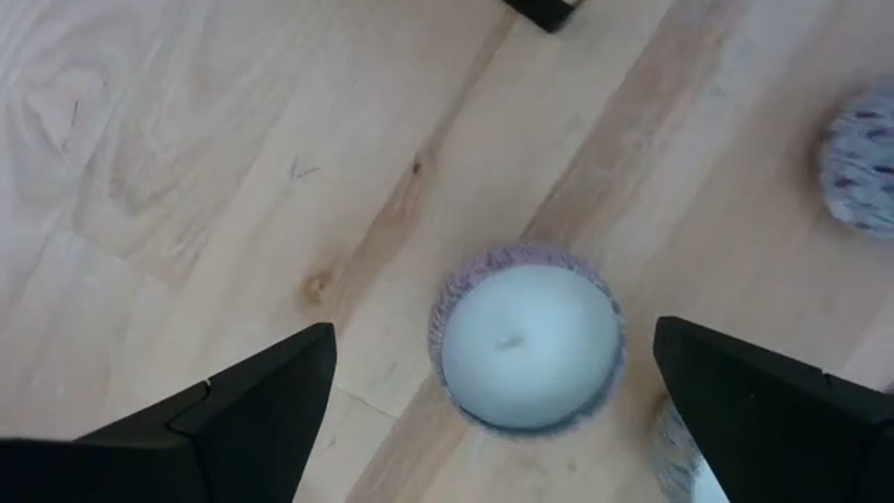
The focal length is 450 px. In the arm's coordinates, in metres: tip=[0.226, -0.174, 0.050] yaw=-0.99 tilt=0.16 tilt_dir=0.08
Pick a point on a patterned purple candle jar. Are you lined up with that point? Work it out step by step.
Patterned purple candle jar: at (525, 329)
Going straight down, the gripper lands at: (477, 300)
Gap right in the picture ≈ 0.015 m
Gap up in the picture ≈ -0.008 m
Picture right, in the arm's axes = (cos(yaw), sin(yaw)) = (cos(-0.99), sin(-0.99)) = (0.549, -0.836)
Picture up, in the arm's axes = (-sin(yaw), cos(yaw)) = (0.836, 0.549)
Move = gap right · picture right + gap up · picture up = 0.015 · (0.549, -0.836) + (-0.008) · (0.836, 0.549) = (0.002, -0.017) m
Goal = tip + move = (0.226, -0.174) + (0.002, -0.017) = (0.228, -0.191) m
Length of the move = √(0.002² + (-0.017)²) = 0.017 m
Lined up (within 0.02 m)? 0.017 < 0.02, so yes
